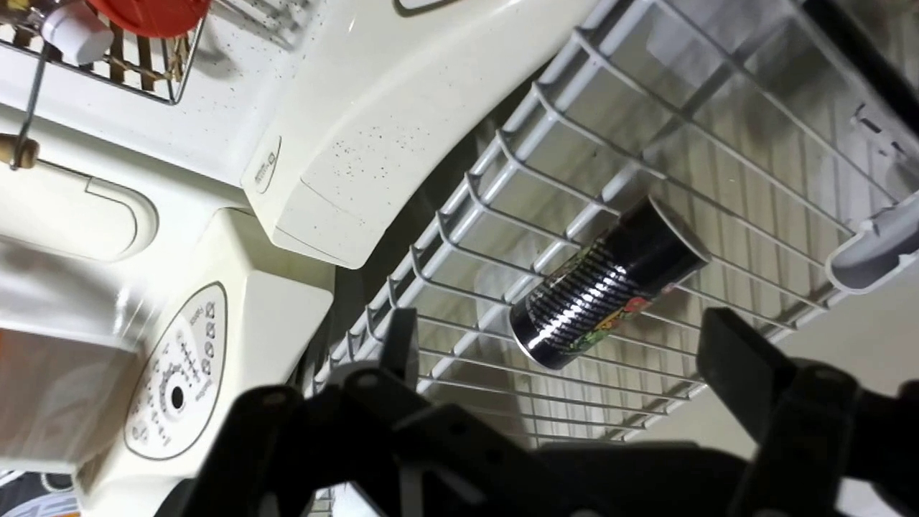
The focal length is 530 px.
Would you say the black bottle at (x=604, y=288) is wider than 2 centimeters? yes
